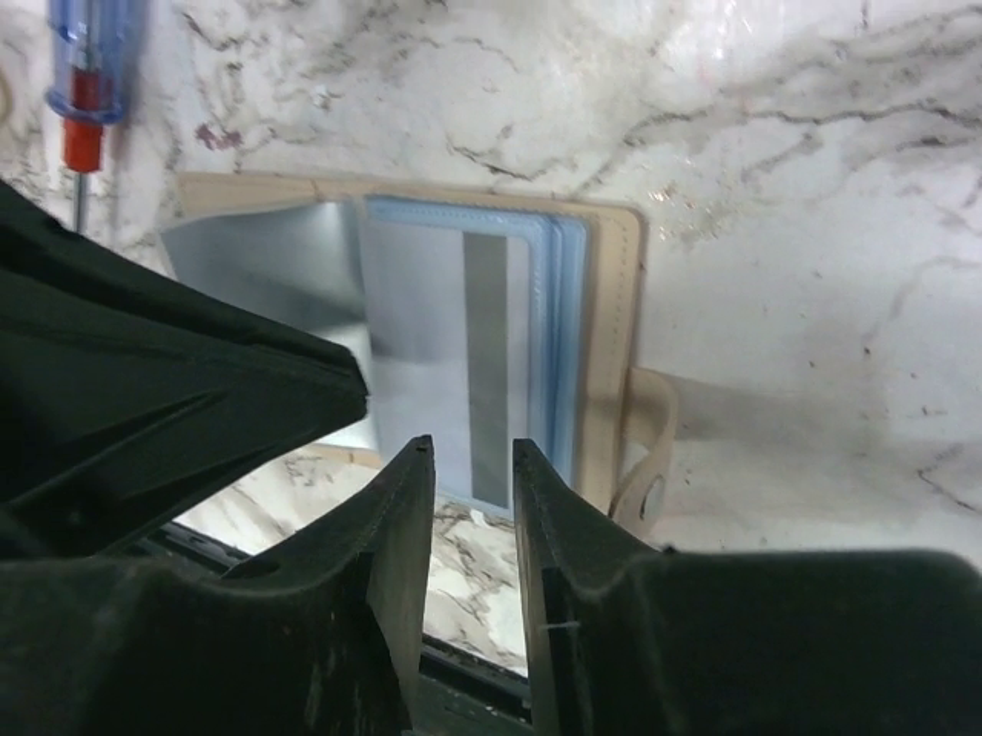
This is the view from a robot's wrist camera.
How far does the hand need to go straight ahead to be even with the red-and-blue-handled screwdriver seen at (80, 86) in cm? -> 13.6 cm.
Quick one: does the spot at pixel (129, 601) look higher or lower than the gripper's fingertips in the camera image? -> Lower.
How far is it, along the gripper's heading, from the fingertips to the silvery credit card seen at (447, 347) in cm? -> 3.9 cm.
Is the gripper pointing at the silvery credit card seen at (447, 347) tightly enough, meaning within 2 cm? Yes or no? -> Yes.
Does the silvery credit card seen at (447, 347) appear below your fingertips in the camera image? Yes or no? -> No.
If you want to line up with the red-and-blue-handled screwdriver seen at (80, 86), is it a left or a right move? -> Left.
